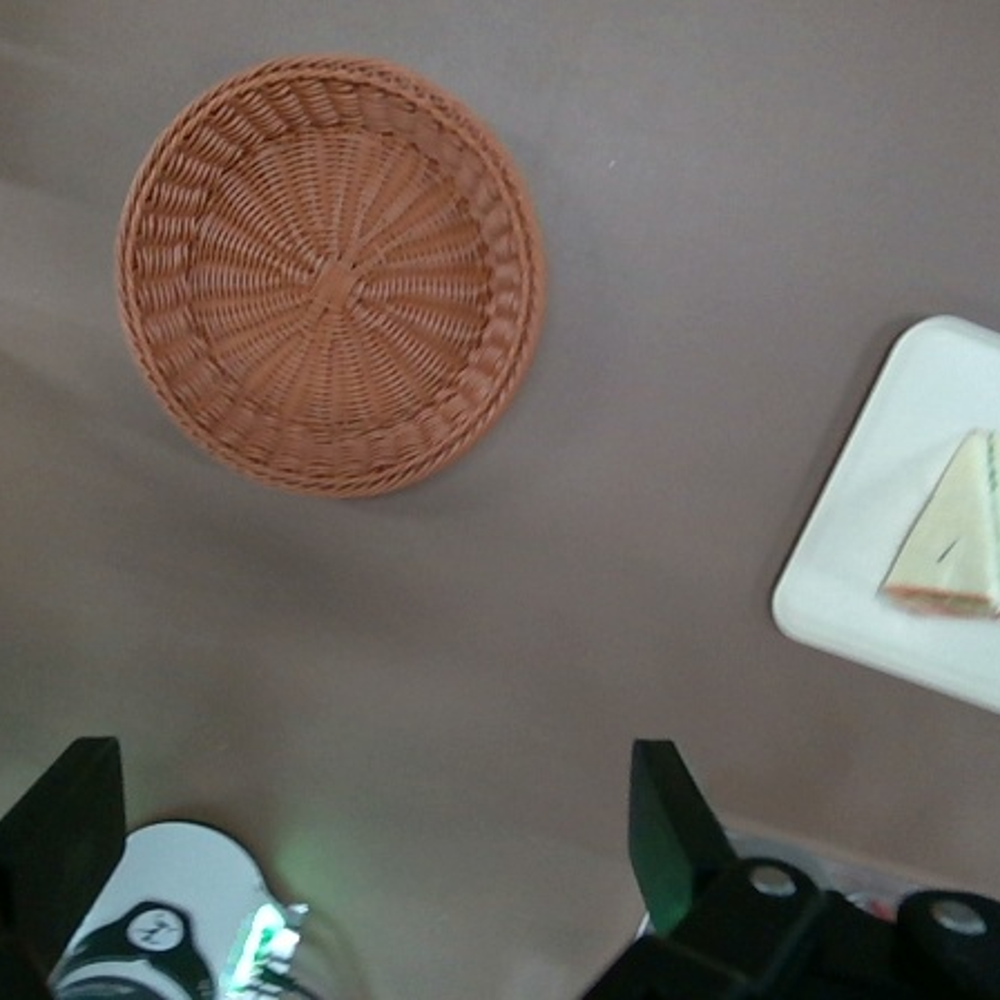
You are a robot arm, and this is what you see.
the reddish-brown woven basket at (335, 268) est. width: 288 millimeters
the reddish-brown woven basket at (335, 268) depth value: 621 millimeters
